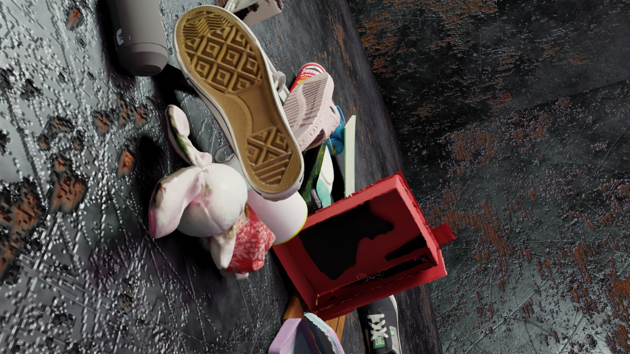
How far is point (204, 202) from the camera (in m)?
0.41
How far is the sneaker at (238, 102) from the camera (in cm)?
50.8
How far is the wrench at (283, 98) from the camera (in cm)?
74.4
